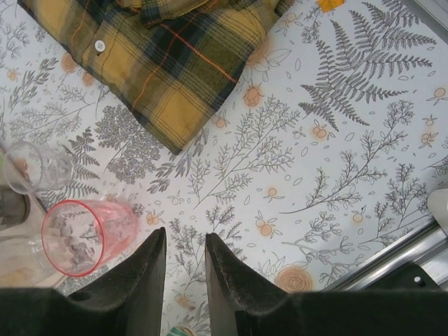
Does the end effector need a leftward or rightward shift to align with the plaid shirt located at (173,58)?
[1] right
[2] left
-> [2] left
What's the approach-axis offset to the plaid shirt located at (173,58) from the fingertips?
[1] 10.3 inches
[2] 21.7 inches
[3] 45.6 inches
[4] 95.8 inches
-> [1] 10.3 inches
